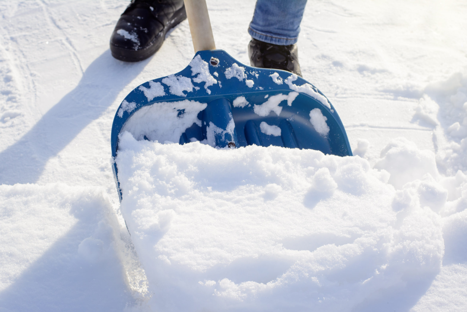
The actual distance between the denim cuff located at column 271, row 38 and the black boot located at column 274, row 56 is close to 0.036 m.
